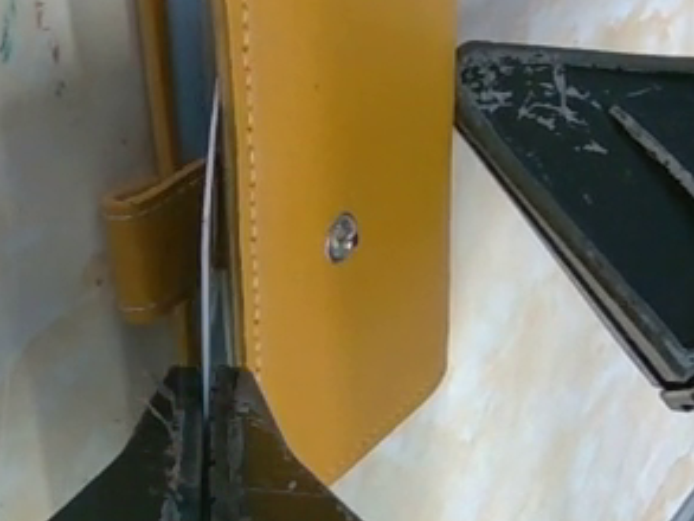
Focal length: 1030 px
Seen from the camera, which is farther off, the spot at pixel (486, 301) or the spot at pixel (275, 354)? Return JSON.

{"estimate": "spot at pixel (486, 301)"}

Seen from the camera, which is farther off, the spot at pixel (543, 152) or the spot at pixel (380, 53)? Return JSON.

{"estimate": "spot at pixel (543, 152)"}

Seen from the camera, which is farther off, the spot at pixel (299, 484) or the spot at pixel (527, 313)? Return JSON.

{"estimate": "spot at pixel (527, 313)"}

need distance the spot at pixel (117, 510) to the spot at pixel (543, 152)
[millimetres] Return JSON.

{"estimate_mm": 134}

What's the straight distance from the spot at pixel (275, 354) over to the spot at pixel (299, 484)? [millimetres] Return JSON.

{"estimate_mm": 64}

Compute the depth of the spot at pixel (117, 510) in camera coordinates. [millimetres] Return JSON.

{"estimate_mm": 91}

